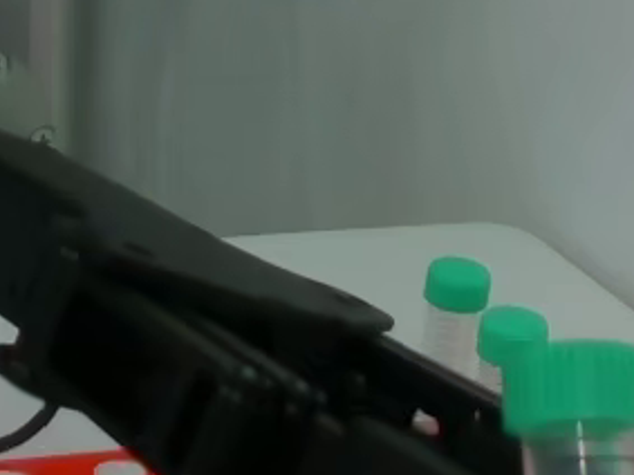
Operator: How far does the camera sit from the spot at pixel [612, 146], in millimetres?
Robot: 749 mm
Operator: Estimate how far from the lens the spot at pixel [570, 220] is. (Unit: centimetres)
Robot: 78.9 cm
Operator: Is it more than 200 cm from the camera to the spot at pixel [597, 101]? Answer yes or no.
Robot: no
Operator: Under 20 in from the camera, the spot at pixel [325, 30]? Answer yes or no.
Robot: no
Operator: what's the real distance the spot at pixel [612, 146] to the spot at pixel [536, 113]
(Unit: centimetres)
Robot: 7.0 cm
